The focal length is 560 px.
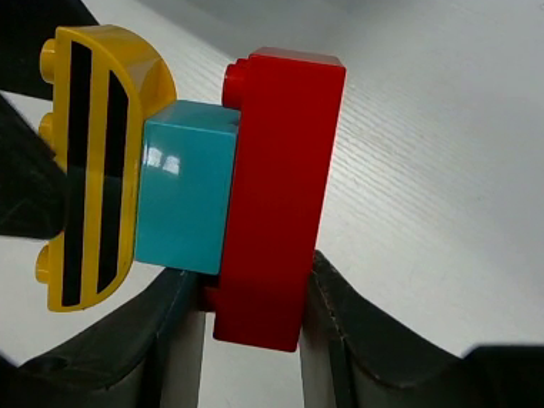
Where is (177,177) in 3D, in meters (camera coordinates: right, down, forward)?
(-0.019, -0.005, 0.115)

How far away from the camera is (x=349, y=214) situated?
33.5cm

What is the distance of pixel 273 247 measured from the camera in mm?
119

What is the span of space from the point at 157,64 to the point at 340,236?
22.1 centimetres

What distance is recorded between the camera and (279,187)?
0.115 m

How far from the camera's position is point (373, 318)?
0.314 ft

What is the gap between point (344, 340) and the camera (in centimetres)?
8.5

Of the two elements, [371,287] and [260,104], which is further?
[371,287]

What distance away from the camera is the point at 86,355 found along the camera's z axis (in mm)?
78

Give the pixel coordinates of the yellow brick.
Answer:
(92,167)

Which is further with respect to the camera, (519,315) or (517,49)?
(517,49)

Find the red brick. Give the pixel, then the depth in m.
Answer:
(277, 200), 0.116 m

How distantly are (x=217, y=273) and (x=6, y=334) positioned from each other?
294 mm

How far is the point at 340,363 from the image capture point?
0.077 m

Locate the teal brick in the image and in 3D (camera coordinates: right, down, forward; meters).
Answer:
(173, 206), at (-0.021, 0.000, 0.117)

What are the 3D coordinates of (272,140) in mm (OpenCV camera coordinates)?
(0, -13, 112)

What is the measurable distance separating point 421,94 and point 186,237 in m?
0.261

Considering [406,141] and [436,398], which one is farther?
[406,141]

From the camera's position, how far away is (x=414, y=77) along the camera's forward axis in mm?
347

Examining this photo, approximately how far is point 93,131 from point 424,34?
11.32 inches
